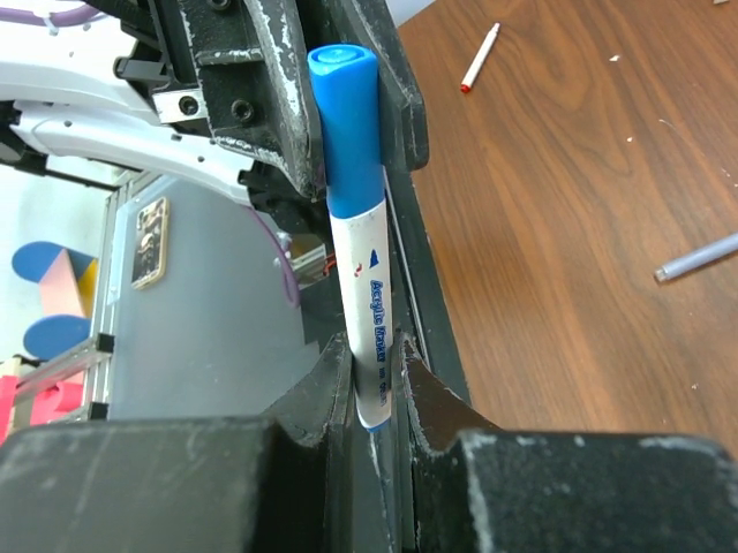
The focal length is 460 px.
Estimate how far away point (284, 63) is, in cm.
7.8
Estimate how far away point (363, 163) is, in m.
0.086
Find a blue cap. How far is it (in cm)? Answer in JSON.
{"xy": [344, 69], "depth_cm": 7.4}
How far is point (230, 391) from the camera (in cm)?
53.8
